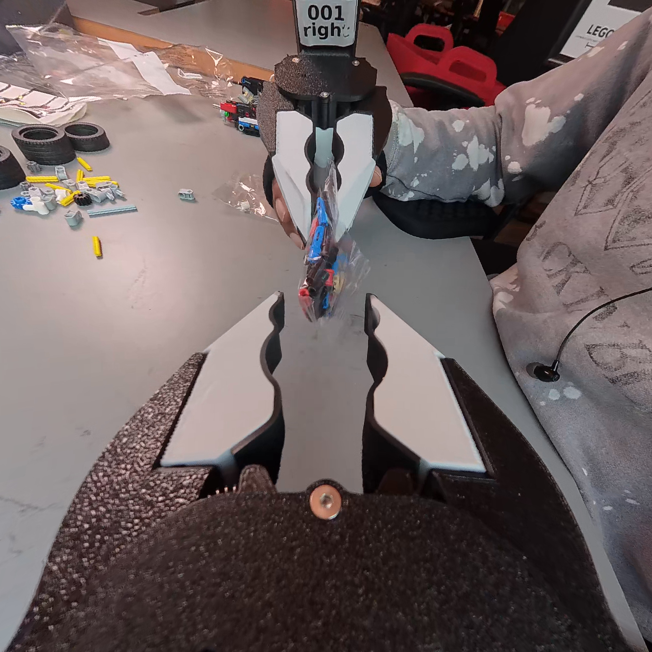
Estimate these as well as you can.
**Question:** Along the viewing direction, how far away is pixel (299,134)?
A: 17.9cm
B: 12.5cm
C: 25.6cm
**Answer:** A: 17.9cm

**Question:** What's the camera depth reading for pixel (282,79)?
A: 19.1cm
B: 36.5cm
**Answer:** A: 19.1cm

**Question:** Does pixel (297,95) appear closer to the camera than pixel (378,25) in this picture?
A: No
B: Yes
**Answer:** B: Yes

